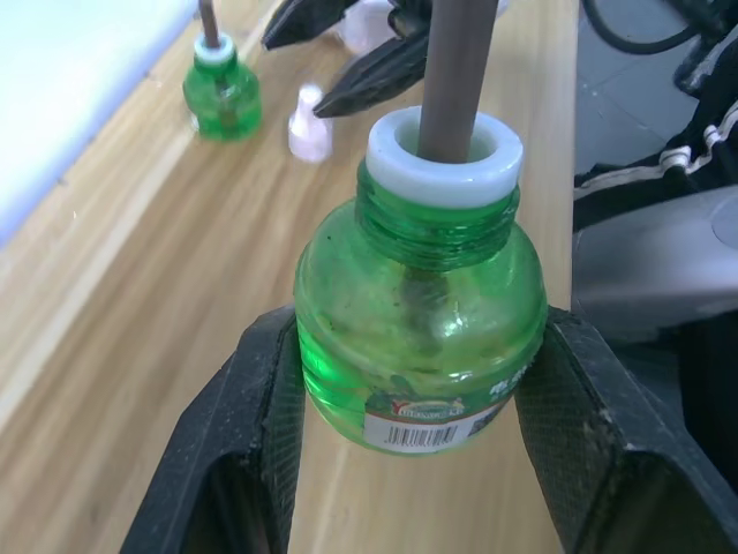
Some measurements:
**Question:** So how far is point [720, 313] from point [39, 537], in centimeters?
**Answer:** about 40.6 centimeters

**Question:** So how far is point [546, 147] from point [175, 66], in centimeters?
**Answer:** about 25.3 centimeters

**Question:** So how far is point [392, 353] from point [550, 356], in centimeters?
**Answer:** about 2.7 centimeters

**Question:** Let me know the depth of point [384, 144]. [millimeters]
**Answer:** about 62 millimeters

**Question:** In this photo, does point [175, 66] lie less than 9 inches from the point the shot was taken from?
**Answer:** no

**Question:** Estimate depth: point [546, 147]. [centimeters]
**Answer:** about 28.9 centimeters

